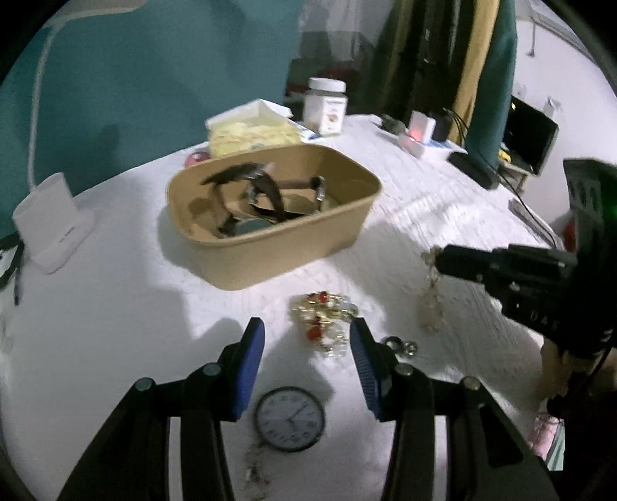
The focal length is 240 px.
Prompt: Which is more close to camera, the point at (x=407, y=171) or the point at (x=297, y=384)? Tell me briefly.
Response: The point at (x=297, y=384), by the look of it.

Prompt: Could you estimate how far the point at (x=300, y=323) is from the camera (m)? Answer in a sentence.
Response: It's roughly 0.156 m from the lens.

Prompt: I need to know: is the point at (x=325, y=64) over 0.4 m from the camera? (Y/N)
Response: Y

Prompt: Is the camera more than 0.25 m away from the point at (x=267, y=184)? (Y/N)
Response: N

